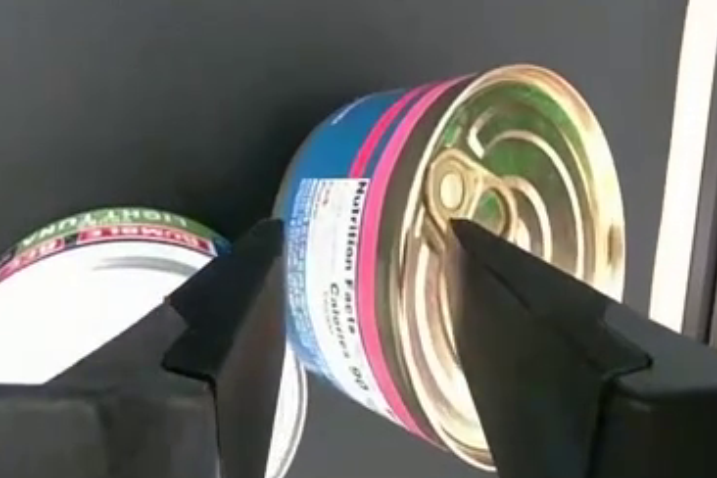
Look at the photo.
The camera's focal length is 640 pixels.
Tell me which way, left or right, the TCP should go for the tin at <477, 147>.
right
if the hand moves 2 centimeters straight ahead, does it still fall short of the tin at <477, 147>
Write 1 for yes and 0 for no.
1
